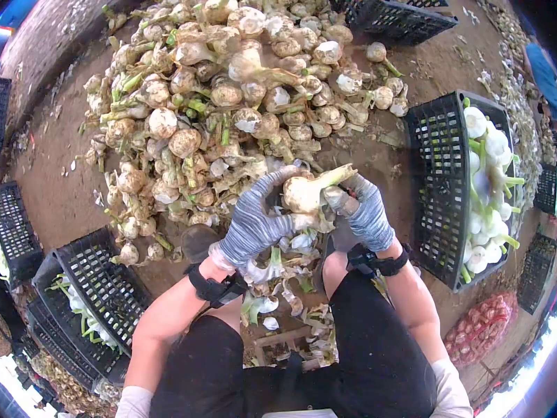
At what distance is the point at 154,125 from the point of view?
277 millimetres

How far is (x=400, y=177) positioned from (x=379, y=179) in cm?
6.9

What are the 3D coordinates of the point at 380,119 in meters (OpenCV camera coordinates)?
(0.273, -0.233, 0.481)

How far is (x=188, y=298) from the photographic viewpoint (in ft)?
0.89

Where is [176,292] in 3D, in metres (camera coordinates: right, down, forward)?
(-0.148, 0.122, 0.269)

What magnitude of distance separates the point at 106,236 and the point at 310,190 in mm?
586

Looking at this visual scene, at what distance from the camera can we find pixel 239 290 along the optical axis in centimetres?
33.8

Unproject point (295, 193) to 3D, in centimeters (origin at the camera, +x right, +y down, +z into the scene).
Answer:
(2.1, -2.0, 26.6)

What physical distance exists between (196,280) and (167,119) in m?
0.26

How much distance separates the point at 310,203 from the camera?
27.0 centimetres

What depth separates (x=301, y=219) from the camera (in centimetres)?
26.5

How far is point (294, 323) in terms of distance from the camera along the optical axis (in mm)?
580

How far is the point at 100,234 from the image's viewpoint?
449 millimetres

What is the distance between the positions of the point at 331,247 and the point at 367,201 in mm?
250

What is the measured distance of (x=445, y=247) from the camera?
0.39 metres

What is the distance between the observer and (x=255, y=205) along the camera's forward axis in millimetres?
270
